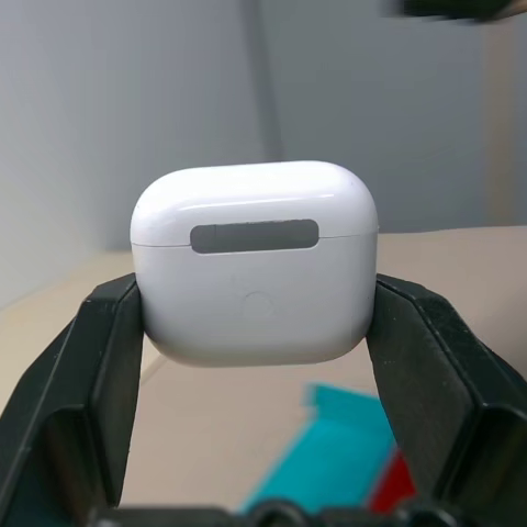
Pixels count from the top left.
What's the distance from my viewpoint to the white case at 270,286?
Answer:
85 millimeters.
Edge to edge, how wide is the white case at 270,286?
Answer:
47 millimeters.
